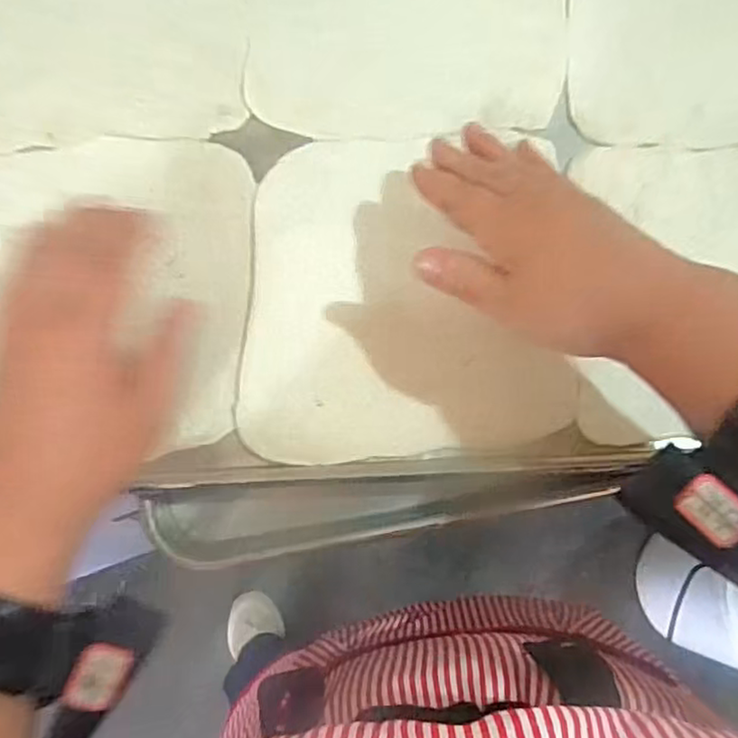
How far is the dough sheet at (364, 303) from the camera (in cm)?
40.2
